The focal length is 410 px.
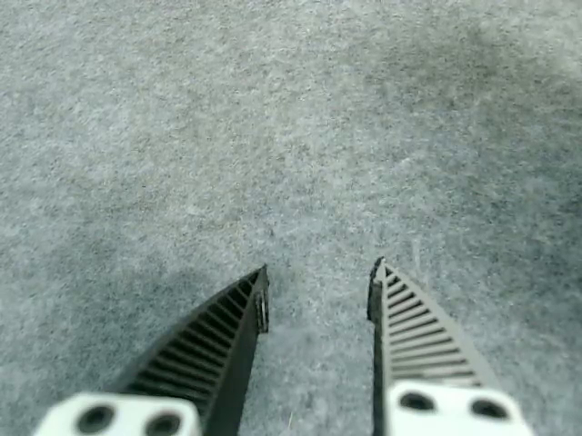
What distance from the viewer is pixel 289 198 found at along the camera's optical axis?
0.205 m

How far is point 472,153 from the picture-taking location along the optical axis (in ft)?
0.665

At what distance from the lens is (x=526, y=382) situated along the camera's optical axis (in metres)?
0.152

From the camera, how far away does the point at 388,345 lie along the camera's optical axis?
92mm

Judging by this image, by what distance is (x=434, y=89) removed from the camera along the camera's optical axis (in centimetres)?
22.6

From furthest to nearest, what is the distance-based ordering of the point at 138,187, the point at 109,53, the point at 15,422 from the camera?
the point at 109,53 → the point at 138,187 → the point at 15,422

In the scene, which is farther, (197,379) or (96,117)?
(96,117)

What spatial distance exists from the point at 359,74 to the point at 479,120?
2.82 inches

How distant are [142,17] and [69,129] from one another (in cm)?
10.7

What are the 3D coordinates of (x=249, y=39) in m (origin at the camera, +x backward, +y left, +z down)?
(-0.270, 0.027, -0.116)

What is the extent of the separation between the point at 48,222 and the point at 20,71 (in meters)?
0.141

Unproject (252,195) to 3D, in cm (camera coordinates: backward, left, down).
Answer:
(-20.9, 1.9, -1.1)

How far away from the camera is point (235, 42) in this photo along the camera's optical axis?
27.1 centimetres

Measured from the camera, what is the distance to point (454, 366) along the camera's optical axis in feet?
0.281

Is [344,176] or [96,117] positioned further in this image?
[96,117]

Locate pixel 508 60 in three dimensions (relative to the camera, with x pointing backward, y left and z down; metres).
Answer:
(-0.227, -0.121, -0.086)

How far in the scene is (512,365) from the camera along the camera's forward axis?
0.155 meters

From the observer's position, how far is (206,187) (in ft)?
0.709

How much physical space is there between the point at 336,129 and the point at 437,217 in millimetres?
72

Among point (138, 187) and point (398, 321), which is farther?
point (138, 187)

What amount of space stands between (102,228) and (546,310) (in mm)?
207

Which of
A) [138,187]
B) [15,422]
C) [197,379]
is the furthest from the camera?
[138,187]

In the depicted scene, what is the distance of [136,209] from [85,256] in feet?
0.111
